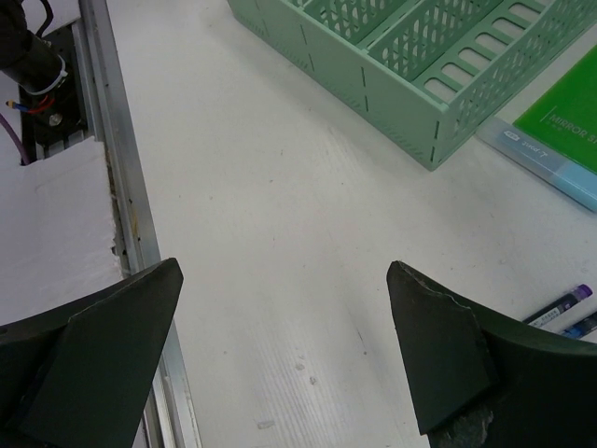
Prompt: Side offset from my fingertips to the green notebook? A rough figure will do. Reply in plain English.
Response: The left-right offset of the green notebook with respect to the end effector is 9 inches right.

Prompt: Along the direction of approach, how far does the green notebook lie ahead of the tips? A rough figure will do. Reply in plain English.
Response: To be level with the green notebook, the gripper must still advance 7 inches.

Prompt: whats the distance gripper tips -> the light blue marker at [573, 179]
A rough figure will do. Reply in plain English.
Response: Measured from the fingertips, the light blue marker at [573, 179] is 10 inches away.

